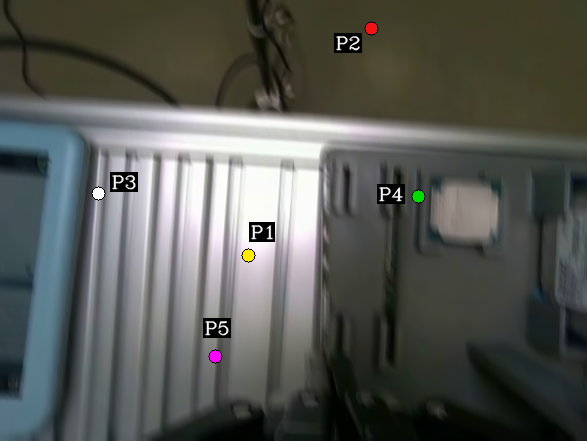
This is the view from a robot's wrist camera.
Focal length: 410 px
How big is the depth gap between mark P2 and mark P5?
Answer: Roughly 86.7 cm.
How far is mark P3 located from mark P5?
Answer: My estimate is 15.2 cm.
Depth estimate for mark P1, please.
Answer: That's 31.1 cm.
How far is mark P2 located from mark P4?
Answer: 104.3 cm or so.
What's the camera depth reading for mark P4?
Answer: Maybe 29.8 cm.
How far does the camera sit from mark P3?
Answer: It's roughly 30.7 cm from the lens.
